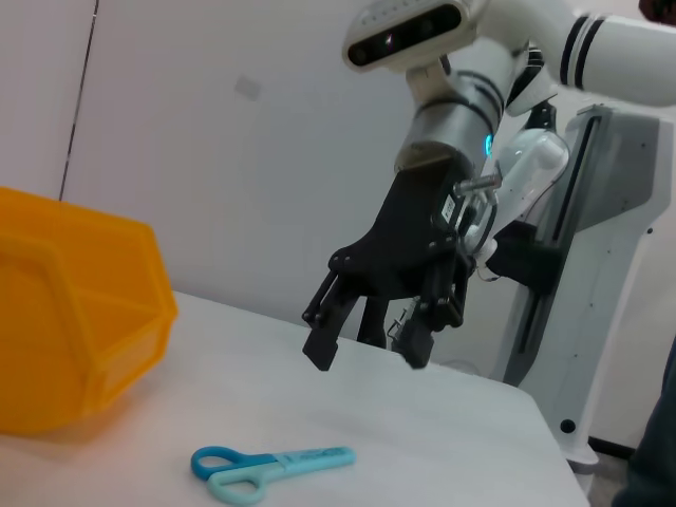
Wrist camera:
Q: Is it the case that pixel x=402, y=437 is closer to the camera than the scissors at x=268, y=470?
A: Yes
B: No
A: B
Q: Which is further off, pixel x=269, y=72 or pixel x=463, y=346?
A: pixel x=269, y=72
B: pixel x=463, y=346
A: B
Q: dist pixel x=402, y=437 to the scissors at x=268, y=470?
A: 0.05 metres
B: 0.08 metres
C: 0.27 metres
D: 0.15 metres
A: D
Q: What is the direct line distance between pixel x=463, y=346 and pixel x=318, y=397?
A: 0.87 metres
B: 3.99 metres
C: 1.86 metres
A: C
